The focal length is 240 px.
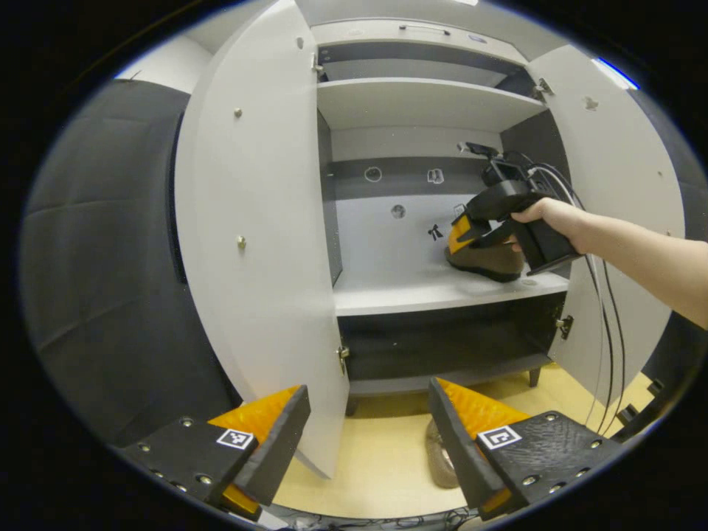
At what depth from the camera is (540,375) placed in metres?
0.409

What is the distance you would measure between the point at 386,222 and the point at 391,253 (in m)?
0.100

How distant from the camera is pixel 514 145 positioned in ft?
1.561

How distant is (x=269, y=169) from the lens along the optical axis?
0.551 feet

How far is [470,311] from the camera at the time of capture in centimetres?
59.5

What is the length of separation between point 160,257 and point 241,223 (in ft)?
2.808

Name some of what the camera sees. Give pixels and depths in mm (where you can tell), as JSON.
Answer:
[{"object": "grey-and-white shoe cabinet", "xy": [406, 110], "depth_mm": 461}, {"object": "yellow wooden floor", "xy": [377, 458]}]

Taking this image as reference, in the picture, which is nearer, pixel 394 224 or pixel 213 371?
pixel 394 224

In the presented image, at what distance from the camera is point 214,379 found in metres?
0.809

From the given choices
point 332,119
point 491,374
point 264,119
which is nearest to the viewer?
point 264,119

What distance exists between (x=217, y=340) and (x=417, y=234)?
1.975 ft

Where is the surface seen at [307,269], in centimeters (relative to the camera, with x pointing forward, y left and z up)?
(25.8, 5.2, -0.5)

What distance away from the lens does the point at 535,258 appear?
0.782ft

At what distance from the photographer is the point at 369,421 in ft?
1.372

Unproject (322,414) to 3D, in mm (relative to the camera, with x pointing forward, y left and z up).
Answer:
(225, 39, -199)

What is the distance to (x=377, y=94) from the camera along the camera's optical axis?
0.376 metres

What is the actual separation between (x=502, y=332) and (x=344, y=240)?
52.7 cm

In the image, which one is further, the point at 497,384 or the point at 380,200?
the point at 380,200
